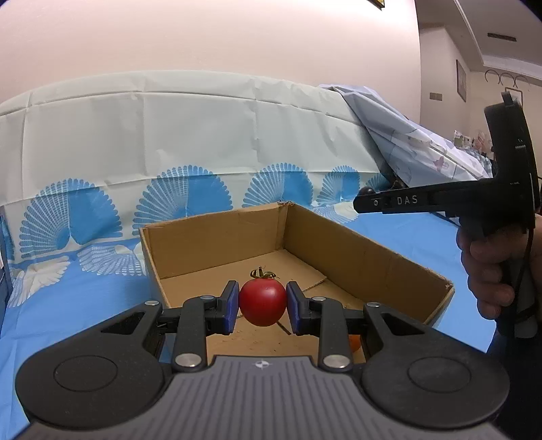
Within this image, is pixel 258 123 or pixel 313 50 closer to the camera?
pixel 258 123

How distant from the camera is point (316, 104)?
0.808 meters

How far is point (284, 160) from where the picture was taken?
0.758m

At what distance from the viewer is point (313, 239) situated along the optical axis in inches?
17.60

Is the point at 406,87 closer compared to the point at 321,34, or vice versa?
the point at 321,34

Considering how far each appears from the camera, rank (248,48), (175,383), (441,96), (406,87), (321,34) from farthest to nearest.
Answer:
(441,96), (406,87), (321,34), (248,48), (175,383)

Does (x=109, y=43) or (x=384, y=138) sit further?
(x=384, y=138)

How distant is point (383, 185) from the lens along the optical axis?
3.523 ft

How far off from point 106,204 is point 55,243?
0.158 m

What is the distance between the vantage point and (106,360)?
52 millimetres

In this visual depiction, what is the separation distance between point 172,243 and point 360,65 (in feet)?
4.256

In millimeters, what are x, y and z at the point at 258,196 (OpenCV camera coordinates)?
(-16, -88, 726)

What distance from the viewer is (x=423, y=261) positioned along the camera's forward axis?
1.720ft

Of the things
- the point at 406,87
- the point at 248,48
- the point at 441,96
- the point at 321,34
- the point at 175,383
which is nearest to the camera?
the point at 175,383

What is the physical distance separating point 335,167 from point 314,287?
1.992 feet

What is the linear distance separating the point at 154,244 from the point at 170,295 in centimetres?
8.3

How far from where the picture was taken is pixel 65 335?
0.272 metres

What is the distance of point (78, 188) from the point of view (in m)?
0.447

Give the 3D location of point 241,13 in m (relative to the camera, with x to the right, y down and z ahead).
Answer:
(-0.083, -0.774, 0.670)

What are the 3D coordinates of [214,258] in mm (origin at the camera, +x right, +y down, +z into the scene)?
(-88, 57, 442)

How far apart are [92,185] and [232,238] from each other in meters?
0.347

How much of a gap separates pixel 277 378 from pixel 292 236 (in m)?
0.443

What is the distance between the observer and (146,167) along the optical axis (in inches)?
21.02
